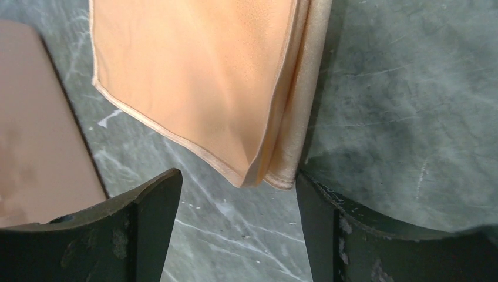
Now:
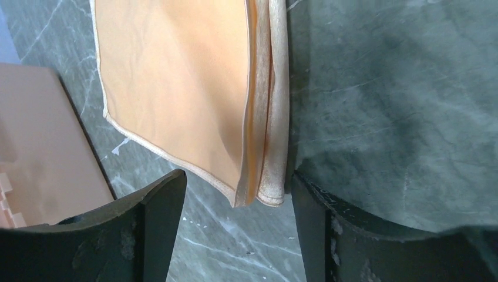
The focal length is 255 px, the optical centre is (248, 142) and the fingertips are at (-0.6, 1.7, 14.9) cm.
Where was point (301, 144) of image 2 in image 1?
[316, 128]
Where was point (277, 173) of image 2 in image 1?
[292, 155]
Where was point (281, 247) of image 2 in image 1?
[280, 232]
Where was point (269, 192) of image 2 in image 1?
[280, 175]
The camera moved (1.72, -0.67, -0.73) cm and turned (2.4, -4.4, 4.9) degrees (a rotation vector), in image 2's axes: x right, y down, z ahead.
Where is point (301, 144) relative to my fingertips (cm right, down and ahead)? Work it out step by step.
Same point in image 1: (316, 128)
Lens distortion: small
With the camera's turn undone = (316, 128) rotated by (-2.4, 4.4, -4.9) degrees = (336, 132)
Parallax in x = 336 - 301 = 35 px
Pixels from centre = 336 - 248 = 88 px
Depth = (focal length * move right - pixels from centre * move ahead) / parallax = (255 * 1.72 - 88 * (-0.73)) / 35 = (438.6 - (-64.24)) / 35 = 502.84 / 35 = 14.4 cm
Right of the camera = (x - centre x) * depth / focal length = (301 - 248) * 14.4 / 255 = 3.0 cm
Down from the camera = (y - centre y) * depth / focal length = (144 - 142) * 14.4 / 255 = 0.1 cm
Offset = (right, down, depth) - fingertips = (3.0, 0.1, 14.4) - (-0.6, 1.7, 14.9) = (3.6, -1.6, -0.5) cm
Is that point where the fingertips would close? maybe
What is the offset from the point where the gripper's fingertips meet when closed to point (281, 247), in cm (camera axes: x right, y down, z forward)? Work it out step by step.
Same point in image 1: (280, 232)
Lens distortion: small
With the camera's turn undone = (280, 232) rotated by (-2.4, 4.4, -4.9) degrees = (309, 242)
Parallax in x = 309 - 281 = 28 px
Pixels from centre = 309 - 248 = 61 px
Depth = (focal length * move right - pixels from centre * move ahead) / parallax = (255 * 1.72 - 61 * (-0.73)) / 28 = (438.6 - (-44.53)) / 28 = 483.13 / 28 = 17.3 cm
Right of the camera = (x - centre x) * depth / focal length = (281 - 248) * 17.3 / 255 = 2.2 cm
Down from the camera = (y - centre y) * depth / focal length = (247 - 142) * 17.3 / 255 = 7.1 cm
Offset = (right, down, depth) - fingertips = (2.2, 7.1, 17.3) - (-0.6, 1.7, 14.9) = (2.8, 5.4, 2.4) cm
Is that point where the fingertips would close? no
